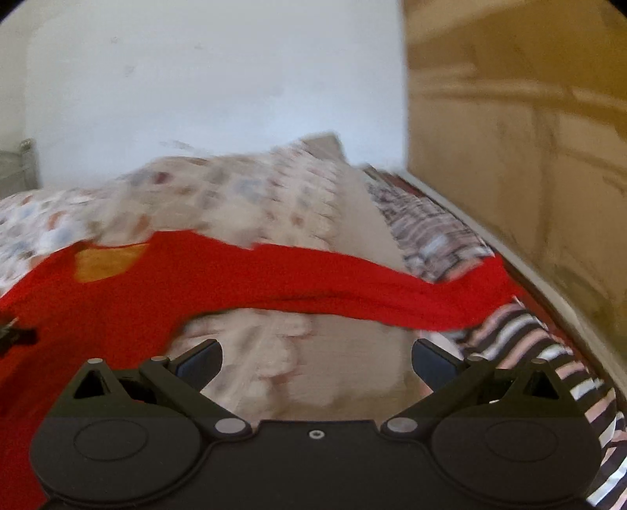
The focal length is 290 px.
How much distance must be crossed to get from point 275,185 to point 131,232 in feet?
1.00

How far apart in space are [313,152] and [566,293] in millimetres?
960

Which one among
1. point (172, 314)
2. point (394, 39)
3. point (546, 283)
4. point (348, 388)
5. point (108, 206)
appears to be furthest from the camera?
point (394, 39)

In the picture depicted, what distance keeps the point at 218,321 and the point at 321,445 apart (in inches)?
11.33

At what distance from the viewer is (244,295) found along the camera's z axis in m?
0.34

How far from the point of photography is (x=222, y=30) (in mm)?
998

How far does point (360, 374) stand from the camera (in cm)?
25.1

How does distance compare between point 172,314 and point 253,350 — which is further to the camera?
point 172,314

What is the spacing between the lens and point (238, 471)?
0.04 metres

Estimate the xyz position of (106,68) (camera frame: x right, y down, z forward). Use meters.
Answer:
(-1.156, -1.109, 0.988)

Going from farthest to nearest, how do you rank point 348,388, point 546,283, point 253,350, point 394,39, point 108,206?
point 394,39, point 108,206, point 546,283, point 253,350, point 348,388

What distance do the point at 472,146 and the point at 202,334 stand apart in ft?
2.86

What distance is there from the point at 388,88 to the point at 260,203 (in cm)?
109.6

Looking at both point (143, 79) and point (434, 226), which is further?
point (143, 79)

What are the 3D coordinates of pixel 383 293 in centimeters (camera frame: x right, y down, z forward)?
(8.1, 2.7, 34.8)

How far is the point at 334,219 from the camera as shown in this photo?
49.4 centimetres

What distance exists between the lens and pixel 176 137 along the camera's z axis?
4.143ft

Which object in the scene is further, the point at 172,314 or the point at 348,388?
the point at 172,314

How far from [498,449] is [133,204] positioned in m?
0.68

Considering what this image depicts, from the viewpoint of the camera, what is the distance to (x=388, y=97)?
121.3cm

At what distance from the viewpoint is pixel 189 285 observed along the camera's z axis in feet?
1.14

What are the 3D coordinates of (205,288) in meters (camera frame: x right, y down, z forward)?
(-0.139, 0.021, 0.347)

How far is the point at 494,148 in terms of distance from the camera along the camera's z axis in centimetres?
63.3
